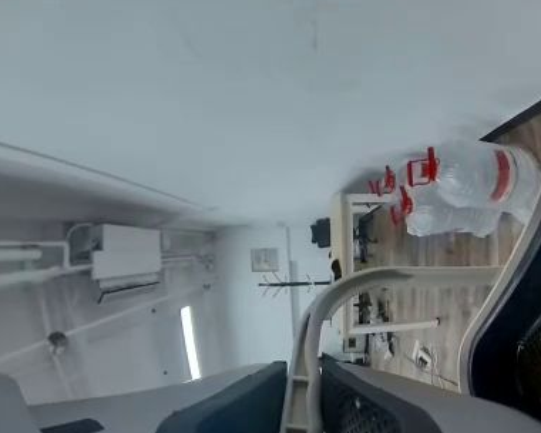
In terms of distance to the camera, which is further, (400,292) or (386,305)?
(386,305)

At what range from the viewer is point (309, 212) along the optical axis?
2.96 meters

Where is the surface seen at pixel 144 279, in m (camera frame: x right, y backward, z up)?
(-1.516, -2.350, -0.697)

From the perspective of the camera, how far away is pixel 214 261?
13.548 feet

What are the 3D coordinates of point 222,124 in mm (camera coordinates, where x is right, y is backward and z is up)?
(-194, -864, 370)

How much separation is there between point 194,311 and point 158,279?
1.21m

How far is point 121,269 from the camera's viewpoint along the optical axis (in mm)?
1962

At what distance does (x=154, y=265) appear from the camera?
2430 millimetres

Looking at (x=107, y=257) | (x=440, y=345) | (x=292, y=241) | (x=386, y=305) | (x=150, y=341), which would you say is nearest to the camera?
(x=440, y=345)

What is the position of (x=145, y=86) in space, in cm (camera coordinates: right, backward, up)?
(-37.7, -58.9, 39.9)

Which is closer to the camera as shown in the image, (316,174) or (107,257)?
(316,174)

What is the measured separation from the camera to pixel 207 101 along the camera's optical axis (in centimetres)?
71.0

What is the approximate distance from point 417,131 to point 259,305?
12.068 ft

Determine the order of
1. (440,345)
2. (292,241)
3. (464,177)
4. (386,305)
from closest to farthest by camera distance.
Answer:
1. (464,177)
2. (440,345)
3. (386,305)
4. (292,241)

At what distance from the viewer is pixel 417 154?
40.40 inches

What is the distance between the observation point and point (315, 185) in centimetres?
173.5

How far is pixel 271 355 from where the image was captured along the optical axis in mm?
3540

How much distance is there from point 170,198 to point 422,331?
245.4 centimetres

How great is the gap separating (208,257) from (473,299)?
395.7cm

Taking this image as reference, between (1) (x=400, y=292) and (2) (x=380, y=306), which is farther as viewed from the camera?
(2) (x=380, y=306)

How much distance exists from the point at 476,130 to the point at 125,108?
136.0 centimetres

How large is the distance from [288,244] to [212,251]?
1.50 metres

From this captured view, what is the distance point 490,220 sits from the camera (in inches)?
26.79
